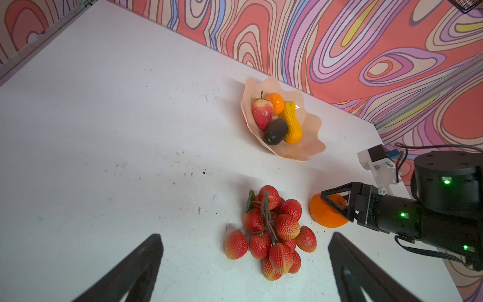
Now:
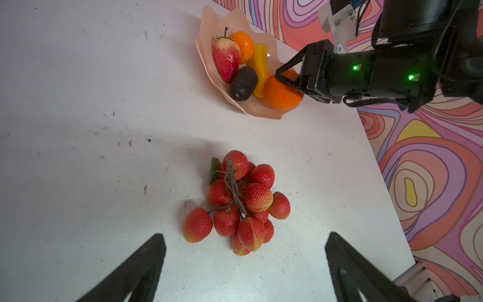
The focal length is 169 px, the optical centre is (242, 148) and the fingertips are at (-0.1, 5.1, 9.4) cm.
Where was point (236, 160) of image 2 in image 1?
[269, 192]
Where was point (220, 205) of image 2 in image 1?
[255, 230]
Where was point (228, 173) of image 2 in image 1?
[264, 202]
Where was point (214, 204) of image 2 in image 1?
[250, 229]
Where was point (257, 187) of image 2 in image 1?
[286, 217]
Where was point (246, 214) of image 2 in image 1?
[276, 240]
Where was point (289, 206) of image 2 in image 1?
[315, 241]
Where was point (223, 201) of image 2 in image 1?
[257, 227]
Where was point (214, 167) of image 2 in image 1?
[251, 198]
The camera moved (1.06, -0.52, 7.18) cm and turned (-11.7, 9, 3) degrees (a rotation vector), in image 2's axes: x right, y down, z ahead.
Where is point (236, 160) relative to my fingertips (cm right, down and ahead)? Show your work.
In image 1: (269, 192)
Lens distortion: small
Without the rotation = (269, 192) rotated by (11.7, -9, -3) degrees = (243, 155)
Parallax in x = 243 − 236 = 7 px, too small to triangulate
Depth ≈ 23.0 cm
Right of the camera ≈ -0.9 cm
Down from the camera ≈ 1.5 cm
From the fingertips = (right, down, depth) − fingertips = (-0.9, 1.5, 23.0) − (-0.1, 5.1, 9.4) = (-0.8, -3.6, 13.6) cm
Between the fingers? no
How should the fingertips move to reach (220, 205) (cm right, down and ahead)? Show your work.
In image 1: (255, 230)
Lens distortion: small, but non-square pixels can throw off triangulation
Depth ≈ 24.5 cm
Right of the camera ≈ -3.1 cm
Down from the camera ≈ 7.7 cm
From the fingertips = (right, down, depth) − fingertips = (-3.1, 7.7, 24.5) − (-0.1, 5.1, 9.4) = (-3.0, 2.6, 15.1) cm
Between the fingers? no
